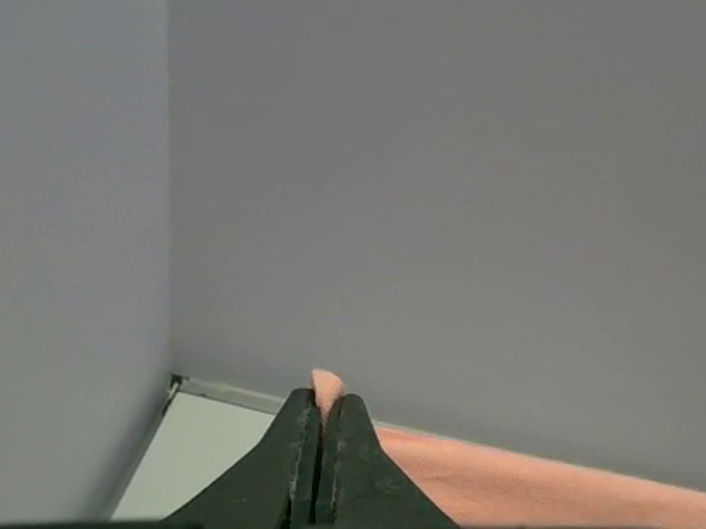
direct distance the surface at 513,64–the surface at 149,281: 18.6 inches
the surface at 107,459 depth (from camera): 30.6 inches
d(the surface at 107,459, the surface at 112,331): 6.8 inches
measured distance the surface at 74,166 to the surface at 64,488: 13.2 inches
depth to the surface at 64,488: 26.4 inches
